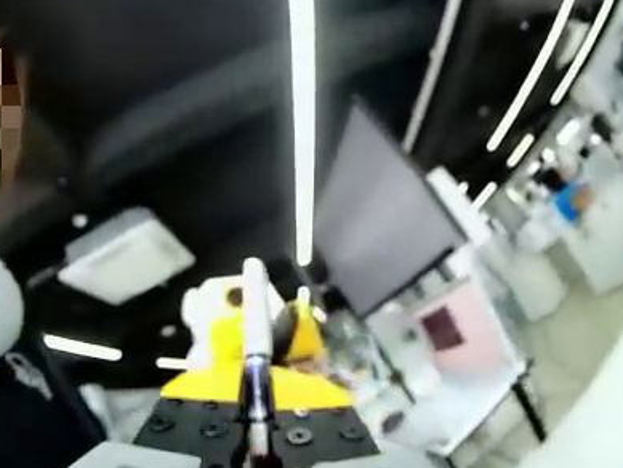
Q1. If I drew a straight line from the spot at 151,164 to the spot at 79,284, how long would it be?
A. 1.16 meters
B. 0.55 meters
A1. A

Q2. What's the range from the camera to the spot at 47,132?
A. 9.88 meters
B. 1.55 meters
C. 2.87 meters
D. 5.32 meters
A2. B

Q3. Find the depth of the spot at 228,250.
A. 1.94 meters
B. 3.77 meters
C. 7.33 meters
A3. B

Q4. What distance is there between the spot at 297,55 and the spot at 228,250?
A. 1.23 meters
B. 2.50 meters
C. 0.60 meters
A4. B

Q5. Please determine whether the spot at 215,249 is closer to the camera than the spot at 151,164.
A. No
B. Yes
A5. A

